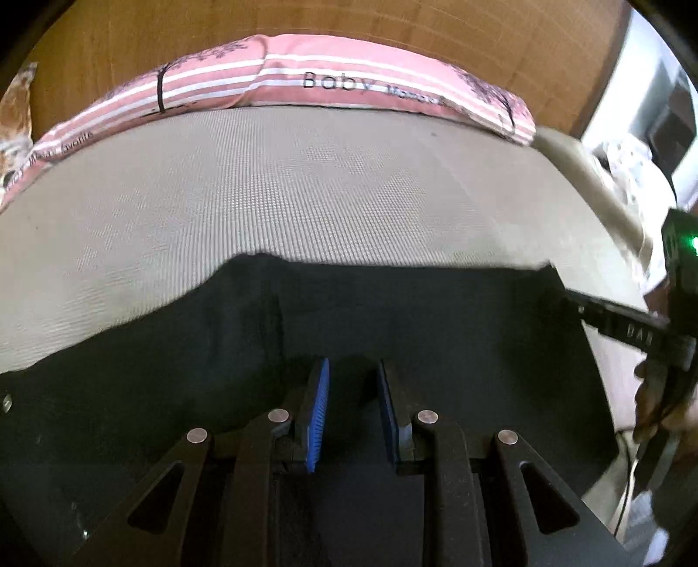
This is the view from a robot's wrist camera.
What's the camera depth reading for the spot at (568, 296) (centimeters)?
16.5 cm.

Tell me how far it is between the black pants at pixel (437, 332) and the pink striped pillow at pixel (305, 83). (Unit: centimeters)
32.4 cm.

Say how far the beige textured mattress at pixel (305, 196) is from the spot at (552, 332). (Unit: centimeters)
23.0 cm.

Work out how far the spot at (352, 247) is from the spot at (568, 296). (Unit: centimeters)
18.1 cm.

